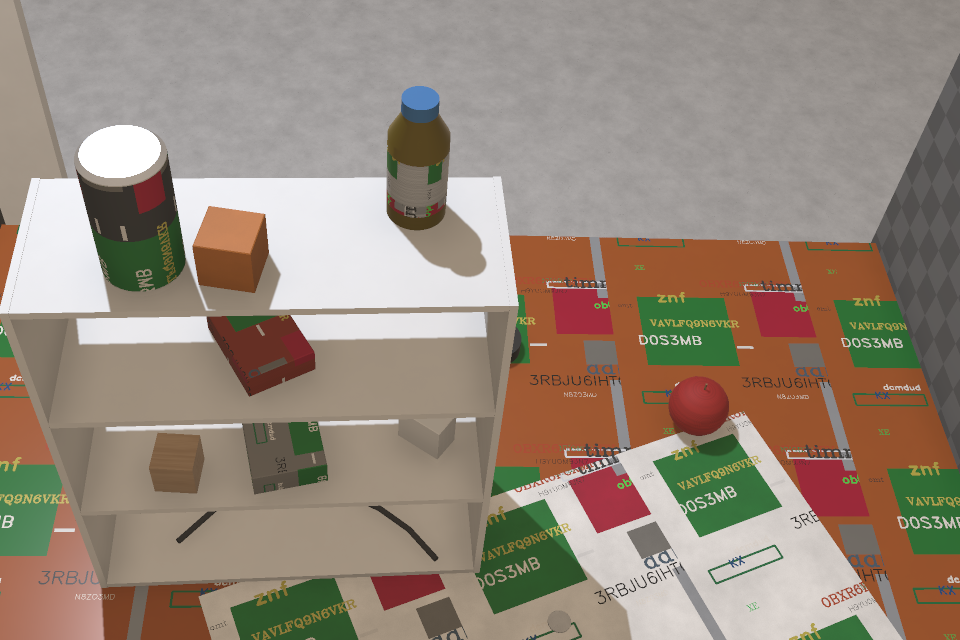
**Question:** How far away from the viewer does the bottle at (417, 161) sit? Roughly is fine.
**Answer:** It's 926 mm away.

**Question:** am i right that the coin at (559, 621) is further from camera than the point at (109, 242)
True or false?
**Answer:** true

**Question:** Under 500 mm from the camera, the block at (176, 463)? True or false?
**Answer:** false

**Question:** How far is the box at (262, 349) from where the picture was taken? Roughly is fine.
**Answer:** Looks like 1042 mm.

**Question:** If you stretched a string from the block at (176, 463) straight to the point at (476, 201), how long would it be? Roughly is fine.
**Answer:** My estimate is 389 mm.

